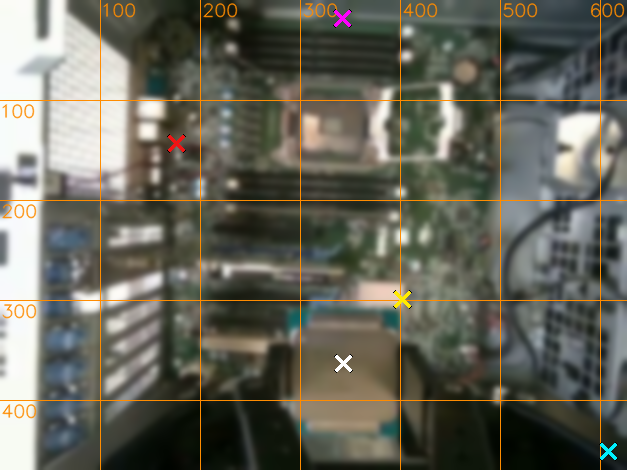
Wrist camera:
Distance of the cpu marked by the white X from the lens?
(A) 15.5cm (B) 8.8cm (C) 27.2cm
A
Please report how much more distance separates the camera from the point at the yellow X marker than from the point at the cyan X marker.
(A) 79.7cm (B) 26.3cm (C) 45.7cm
B
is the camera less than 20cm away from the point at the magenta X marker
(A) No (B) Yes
A
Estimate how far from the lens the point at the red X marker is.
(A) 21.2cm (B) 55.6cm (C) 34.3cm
C
